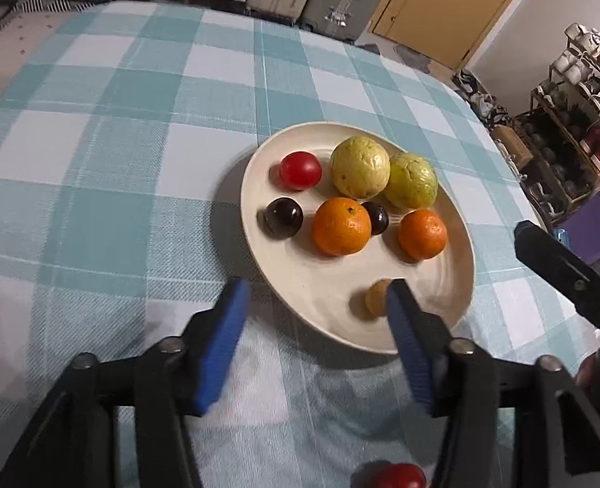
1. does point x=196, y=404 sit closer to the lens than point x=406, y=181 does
yes
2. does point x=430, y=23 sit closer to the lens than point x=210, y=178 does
no
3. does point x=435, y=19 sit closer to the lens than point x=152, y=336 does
no
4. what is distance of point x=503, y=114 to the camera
1.994 m
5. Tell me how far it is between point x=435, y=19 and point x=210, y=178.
3.071 m
